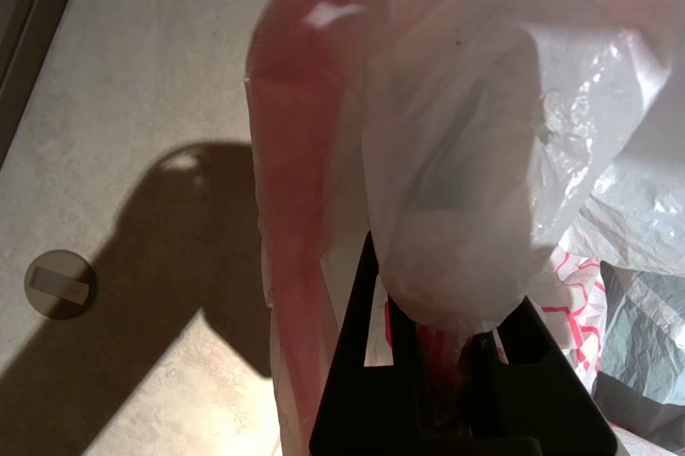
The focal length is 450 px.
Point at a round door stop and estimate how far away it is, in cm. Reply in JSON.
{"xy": [60, 275], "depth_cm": 39.1}
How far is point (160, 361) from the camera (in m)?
0.392
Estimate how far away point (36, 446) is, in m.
0.392
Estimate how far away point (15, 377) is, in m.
0.392
